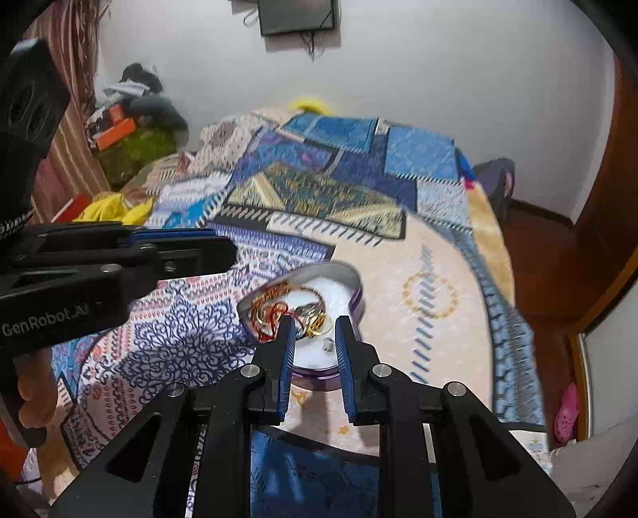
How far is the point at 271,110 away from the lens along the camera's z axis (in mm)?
666

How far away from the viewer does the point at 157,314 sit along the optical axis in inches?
8.43

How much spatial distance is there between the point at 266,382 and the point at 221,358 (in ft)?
0.418

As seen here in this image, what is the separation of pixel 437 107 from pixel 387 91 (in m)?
0.288

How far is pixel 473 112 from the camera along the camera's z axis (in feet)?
3.107

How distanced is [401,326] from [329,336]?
6.2 cm

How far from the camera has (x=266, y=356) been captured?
3.58 inches

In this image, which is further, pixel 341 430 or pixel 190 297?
pixel 190 297

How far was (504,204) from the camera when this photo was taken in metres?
0.976

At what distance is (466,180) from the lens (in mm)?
496

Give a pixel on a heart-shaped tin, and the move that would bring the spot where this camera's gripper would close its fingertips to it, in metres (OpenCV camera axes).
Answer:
[351, 279], offset (0.031, -0.024, 0.065)

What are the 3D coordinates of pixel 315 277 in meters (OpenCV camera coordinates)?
(0.004, 0.012, 0.213)

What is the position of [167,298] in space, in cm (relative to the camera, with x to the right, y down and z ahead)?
(-15.2, 3.7, 22.9)

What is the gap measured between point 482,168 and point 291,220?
4.356 feet

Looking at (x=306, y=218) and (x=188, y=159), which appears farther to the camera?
(x=188, y=159)

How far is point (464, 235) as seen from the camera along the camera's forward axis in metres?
0.410

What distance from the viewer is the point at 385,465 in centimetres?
4.4
